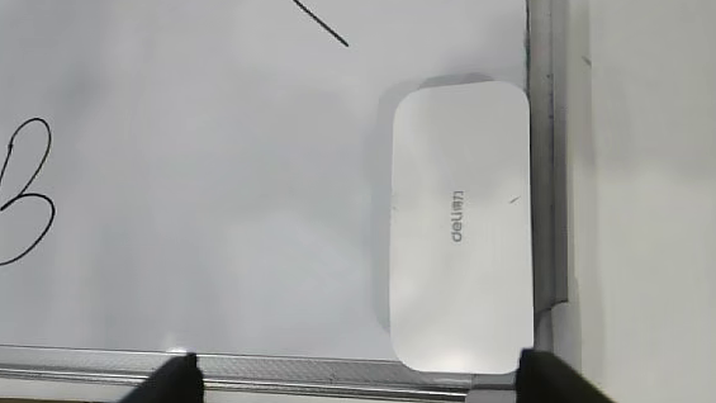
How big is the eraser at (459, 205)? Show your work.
Physical size ≈ 13.3 cm
Edges: (459, 83), (459, 373)
Size in the image = 373 - 83 = 290 px
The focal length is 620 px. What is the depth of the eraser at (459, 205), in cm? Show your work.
Depth = focal length · physical size / size in the image = 620 · 13.3 / 290 = 28.4 cm
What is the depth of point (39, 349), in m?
0.358
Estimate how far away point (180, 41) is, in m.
0.364
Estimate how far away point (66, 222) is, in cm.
36.6
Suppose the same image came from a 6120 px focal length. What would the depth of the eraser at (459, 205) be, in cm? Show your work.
Depth = focal length · physical size / size in the image = 6120 · 13.3 / 290 = 280.7 cm
